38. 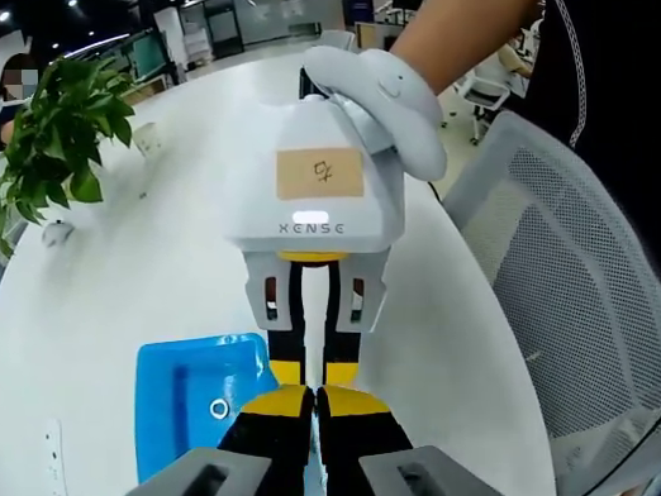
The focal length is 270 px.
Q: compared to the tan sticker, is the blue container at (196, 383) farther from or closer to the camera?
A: farther
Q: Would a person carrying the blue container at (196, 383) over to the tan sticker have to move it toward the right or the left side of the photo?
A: right
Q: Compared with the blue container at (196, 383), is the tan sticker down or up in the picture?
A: up
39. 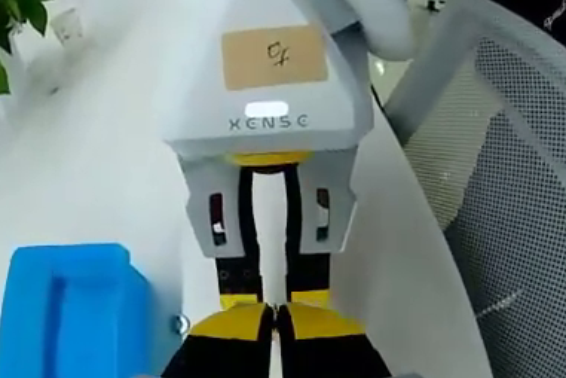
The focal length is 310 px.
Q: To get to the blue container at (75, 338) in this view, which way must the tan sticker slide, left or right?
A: left
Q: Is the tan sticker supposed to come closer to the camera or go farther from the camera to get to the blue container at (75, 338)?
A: farther
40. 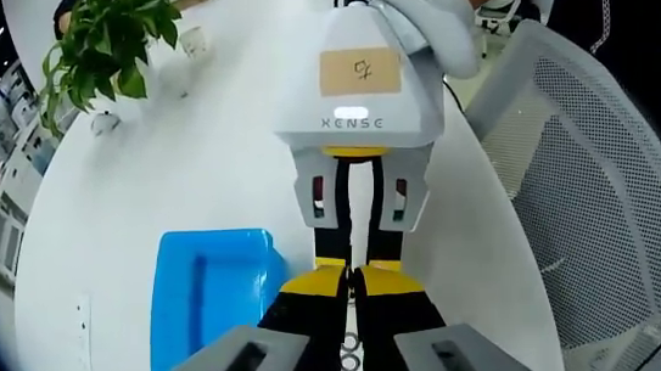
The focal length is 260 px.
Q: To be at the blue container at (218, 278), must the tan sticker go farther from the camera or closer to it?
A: farther
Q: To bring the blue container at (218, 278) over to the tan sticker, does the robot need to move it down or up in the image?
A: up
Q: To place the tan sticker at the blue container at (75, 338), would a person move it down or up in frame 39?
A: down
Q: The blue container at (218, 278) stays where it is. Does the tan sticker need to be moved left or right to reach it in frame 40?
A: left
